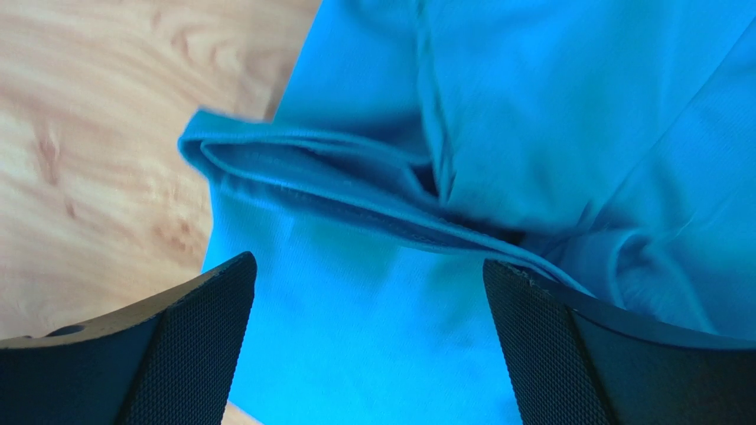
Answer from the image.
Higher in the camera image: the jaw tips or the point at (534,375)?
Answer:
the jaw tips
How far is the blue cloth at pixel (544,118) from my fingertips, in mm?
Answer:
82 mm
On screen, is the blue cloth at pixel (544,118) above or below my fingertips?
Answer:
above
